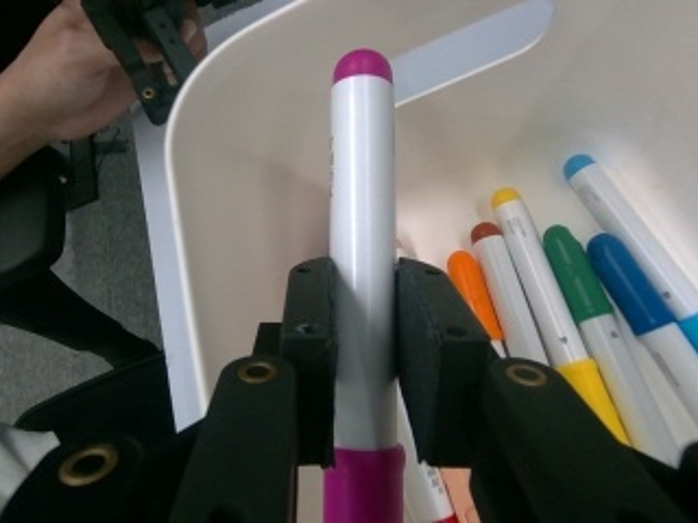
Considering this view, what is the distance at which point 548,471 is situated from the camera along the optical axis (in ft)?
0.17

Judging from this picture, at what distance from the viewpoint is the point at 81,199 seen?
117.8 centimetres

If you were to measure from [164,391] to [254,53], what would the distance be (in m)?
0.36

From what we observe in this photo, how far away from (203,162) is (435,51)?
0.20 meters

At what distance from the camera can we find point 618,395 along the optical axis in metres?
0.20

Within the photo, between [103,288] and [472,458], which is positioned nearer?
[472,458]

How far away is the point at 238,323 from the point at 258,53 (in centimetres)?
8.2

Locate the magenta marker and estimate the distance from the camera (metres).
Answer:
[360, 197], 0.105 metres

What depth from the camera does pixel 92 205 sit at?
118.7 centimetres

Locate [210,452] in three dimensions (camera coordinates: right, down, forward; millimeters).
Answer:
(-16, 22, 54)

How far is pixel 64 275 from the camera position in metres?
1.14

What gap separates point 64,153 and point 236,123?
4.383ft

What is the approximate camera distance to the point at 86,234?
116.4cm

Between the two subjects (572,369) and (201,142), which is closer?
(201,142)

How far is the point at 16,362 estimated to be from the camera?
109.6 centimetres

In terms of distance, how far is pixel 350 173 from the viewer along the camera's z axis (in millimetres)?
108

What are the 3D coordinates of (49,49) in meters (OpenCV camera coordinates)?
(-0.162, -0.115, 0.243)

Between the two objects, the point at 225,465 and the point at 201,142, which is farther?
the point at 201,142
